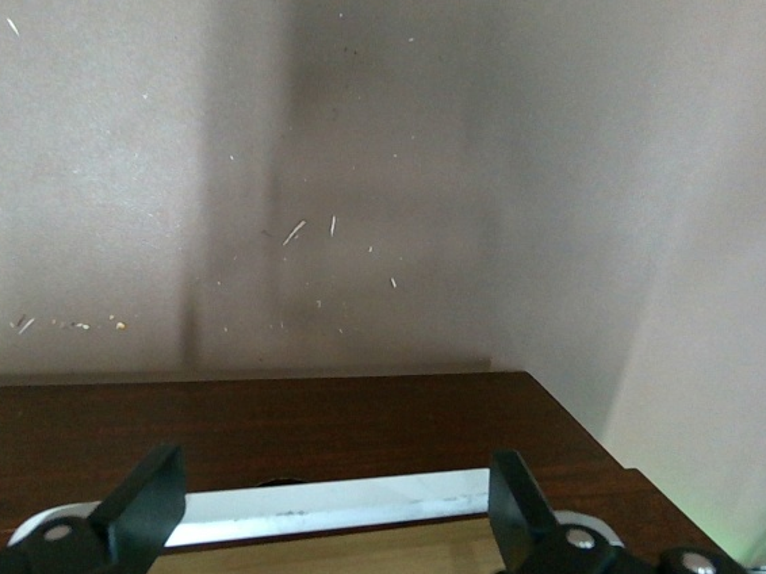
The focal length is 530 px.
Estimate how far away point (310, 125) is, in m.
0.264
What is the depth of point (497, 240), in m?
0.311
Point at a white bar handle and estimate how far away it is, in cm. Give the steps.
Position in the image: (334, 506)
Opposite edges: (325, 482), (329, 529)
Apparent span = √((329 − 325)² + (529 − 482)²) = 47 px
True span ≈ 1.5 cm
Depth = focal length × true span / apparent span = 530 × 1.5 / 47 = 16.9 cm
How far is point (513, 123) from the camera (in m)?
0.287
